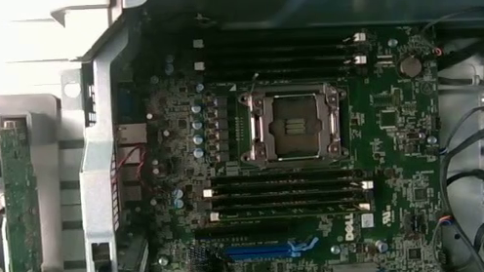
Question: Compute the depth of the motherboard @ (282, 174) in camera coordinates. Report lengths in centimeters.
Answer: The camera is 36.0 centimeters from the motherboard @ (282, 174).

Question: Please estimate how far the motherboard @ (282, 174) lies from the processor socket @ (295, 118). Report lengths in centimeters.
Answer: 5.3 centimeters or so.

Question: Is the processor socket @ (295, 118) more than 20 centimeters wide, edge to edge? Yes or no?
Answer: No.

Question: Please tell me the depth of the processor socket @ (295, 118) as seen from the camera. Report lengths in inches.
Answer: 14.1 inches or so.

